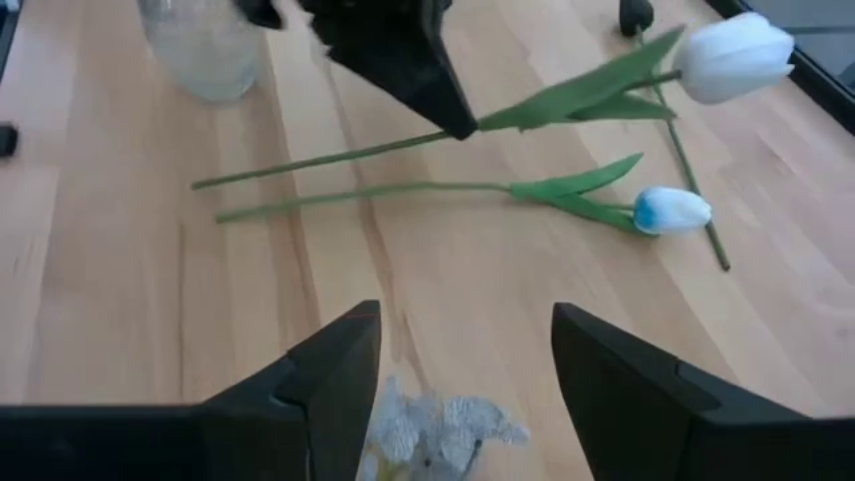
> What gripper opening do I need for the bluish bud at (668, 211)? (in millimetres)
29 mm
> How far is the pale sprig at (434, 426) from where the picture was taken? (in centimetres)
18.3 cm
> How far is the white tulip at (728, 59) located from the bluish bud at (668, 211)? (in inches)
3.8 in
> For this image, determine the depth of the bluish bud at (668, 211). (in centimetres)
28.7 cm
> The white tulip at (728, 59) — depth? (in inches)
8.9 in
